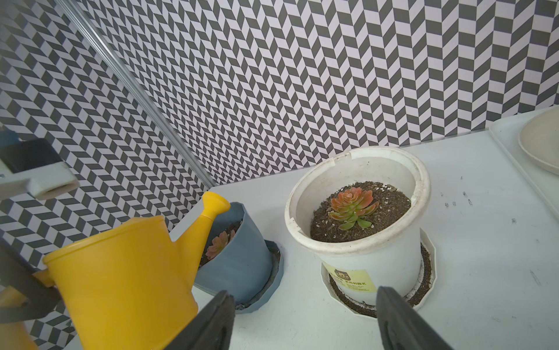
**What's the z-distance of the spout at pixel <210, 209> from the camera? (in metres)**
About 0.292 metres.

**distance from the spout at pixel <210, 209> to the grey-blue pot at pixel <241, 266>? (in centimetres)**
They're about 9.5 centimetres apart.

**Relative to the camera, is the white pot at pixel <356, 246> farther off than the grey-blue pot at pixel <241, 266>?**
no

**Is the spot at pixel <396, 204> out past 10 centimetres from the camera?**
yes

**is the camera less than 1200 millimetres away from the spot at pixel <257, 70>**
yes

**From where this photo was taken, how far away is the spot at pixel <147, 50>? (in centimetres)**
I'd say 58.8 centimetres.

